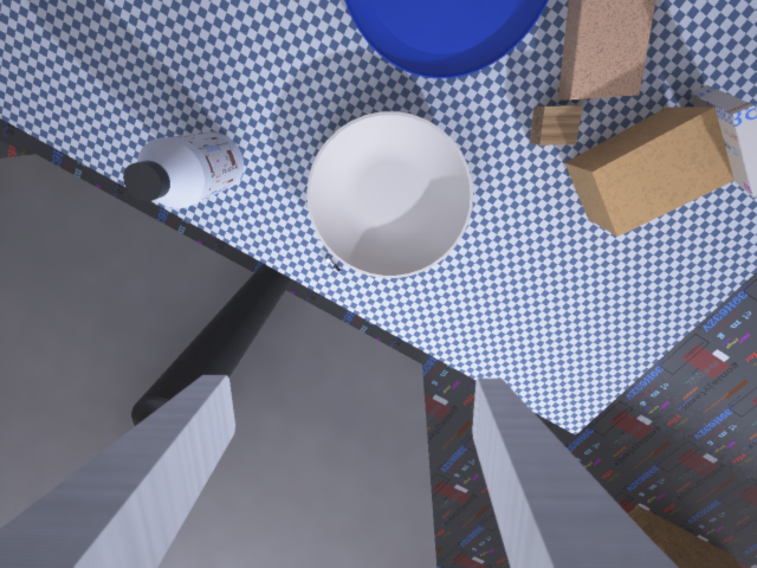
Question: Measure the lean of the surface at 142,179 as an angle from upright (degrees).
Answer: 90

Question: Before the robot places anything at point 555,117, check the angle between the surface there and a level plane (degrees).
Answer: 0

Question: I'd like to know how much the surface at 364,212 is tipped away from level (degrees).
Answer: 1

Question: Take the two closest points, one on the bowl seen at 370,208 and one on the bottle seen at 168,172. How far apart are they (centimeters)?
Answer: 7.9

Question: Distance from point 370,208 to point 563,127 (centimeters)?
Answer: 20.3

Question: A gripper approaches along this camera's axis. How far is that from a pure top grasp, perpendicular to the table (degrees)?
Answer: 24

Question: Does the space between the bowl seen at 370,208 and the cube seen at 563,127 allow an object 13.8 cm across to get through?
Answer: no

